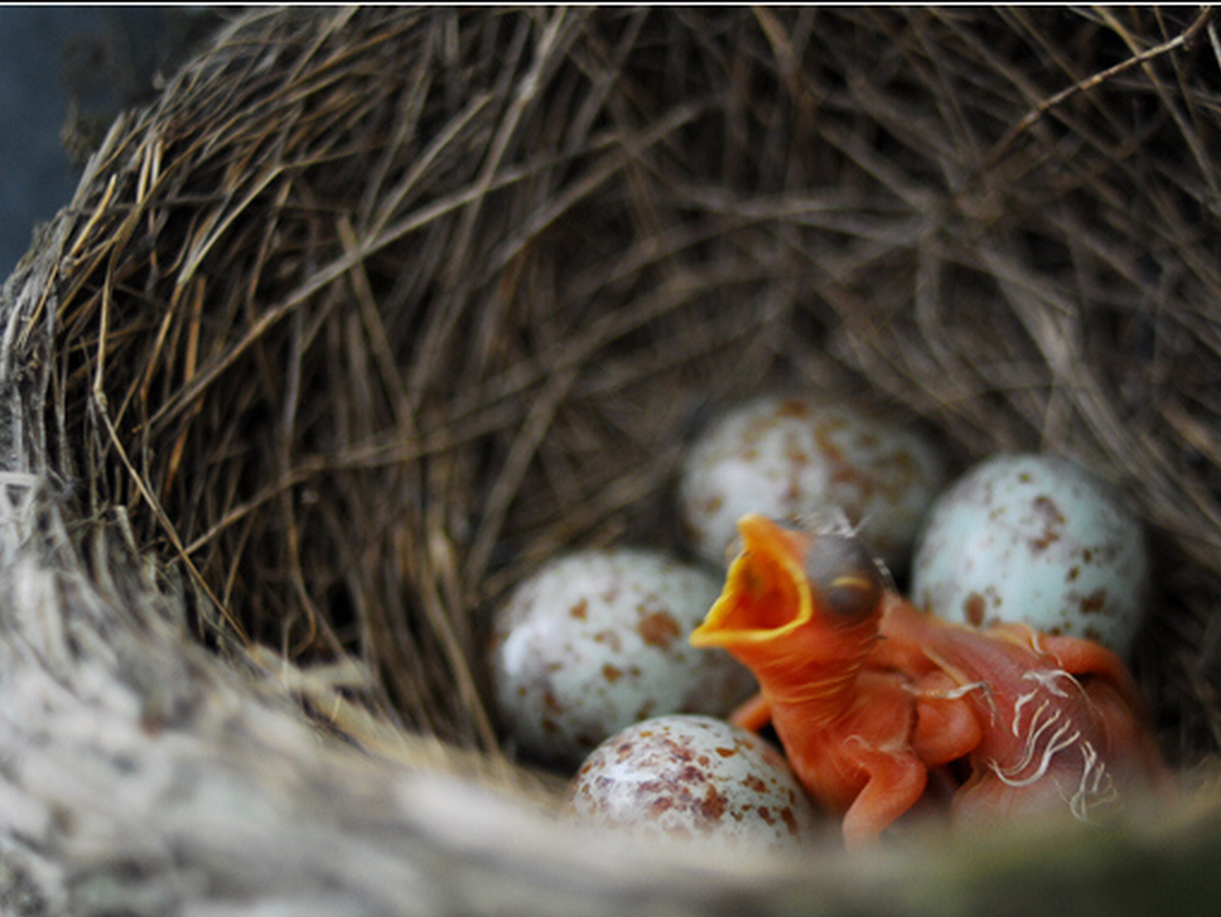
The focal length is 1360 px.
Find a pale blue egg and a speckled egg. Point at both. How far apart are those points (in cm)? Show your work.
Pale blue egg: at (1035, 551), depth ~ 12.5 cm
Speckled egg: at (810, 475), depth ~ 13.6 cm
Difference across the image ~ 2.2 cm
Depth difference = 13.6 - 12.5 = 1.1 cm
Straight-line distance = sqrt(difference across the image**2 + depth difference**2) = sqrt(2.2**2 + 1.1**2) = 2.5 cm
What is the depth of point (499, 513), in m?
0.149
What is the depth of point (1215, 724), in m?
0.130
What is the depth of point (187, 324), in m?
0.123
